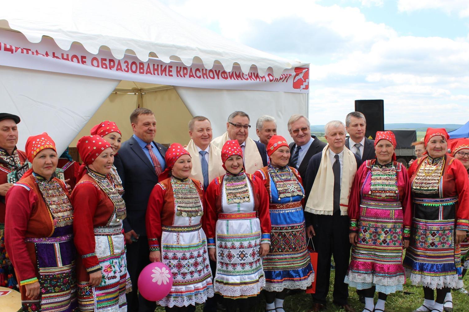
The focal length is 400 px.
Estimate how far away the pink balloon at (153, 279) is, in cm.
318.6
